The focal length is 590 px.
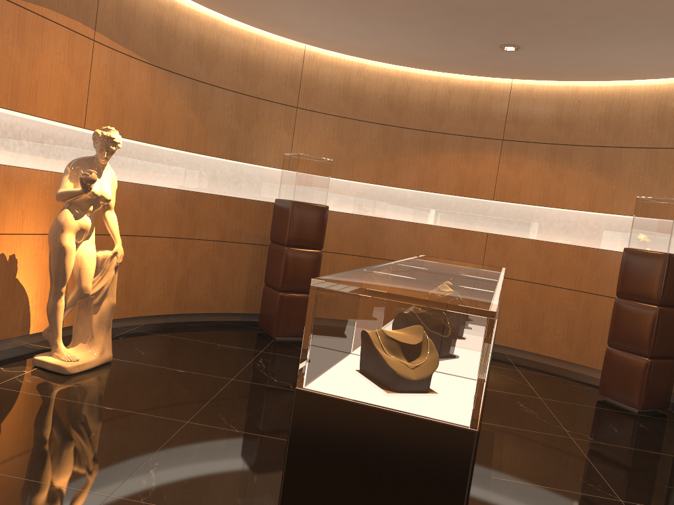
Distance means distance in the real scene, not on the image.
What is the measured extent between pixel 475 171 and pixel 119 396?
4.98m

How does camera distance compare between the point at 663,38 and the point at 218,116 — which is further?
the point at 218,116

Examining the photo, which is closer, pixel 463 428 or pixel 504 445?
pixel 463 428

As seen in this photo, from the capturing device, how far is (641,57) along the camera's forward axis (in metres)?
5.58

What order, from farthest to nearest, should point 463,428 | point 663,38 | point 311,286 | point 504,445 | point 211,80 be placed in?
point 211,80 > point 663,38 > point 504,445 > point 311,286 > point 463,428

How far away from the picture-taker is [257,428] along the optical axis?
12.3 feet

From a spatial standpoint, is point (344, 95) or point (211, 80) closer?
point (211, 80)

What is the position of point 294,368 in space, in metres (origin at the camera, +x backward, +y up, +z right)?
(-5.26, -1.05, -0.38)

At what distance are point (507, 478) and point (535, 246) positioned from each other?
13.1 ft

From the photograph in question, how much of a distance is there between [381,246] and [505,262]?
1532mm

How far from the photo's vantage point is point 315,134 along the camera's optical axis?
278 inches

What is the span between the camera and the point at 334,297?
6.30 feet

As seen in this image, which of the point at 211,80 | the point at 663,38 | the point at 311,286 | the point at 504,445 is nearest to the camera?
the point at 311,286

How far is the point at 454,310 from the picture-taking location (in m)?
1.81

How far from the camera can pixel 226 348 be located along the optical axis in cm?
563

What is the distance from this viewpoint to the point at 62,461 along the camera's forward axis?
118 inches

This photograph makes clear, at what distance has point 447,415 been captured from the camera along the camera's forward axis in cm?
183

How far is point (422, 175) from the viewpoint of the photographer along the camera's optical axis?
7.34 meters

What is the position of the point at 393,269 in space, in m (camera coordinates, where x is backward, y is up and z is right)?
(-2.72, -0.08, 0.26)

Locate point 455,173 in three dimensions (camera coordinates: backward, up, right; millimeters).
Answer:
(-7298, 984, 1482)

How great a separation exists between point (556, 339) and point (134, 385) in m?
4.83

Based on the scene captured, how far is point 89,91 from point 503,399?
4504mm

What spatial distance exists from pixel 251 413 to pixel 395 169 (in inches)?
164
